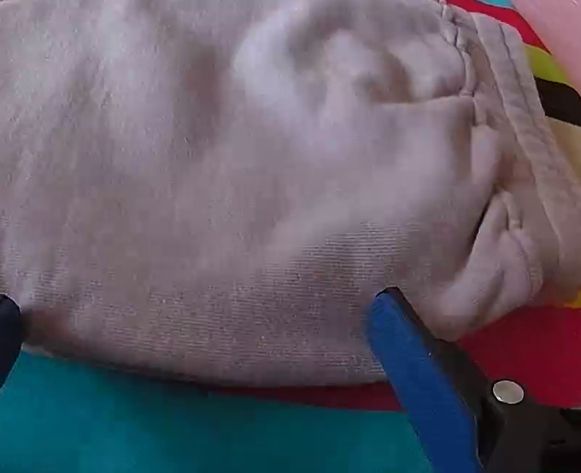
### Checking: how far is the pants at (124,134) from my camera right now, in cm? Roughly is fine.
14 centimetres

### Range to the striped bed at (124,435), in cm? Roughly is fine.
11 centimetres

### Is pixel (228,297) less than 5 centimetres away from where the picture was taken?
Nope

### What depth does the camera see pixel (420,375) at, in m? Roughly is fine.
0.09 metres

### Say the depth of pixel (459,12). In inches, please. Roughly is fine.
9 inches

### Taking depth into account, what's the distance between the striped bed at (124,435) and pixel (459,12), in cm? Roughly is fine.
25 centimetres

